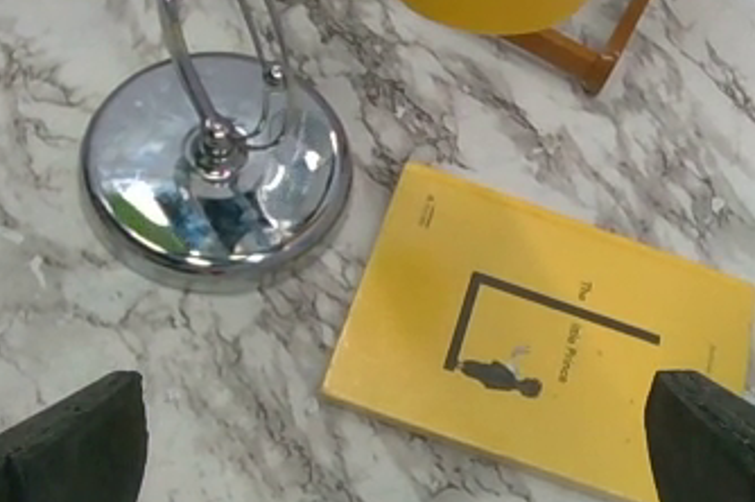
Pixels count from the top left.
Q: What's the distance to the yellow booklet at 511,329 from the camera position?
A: about 47.3 cm
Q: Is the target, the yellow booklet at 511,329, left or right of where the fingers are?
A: right
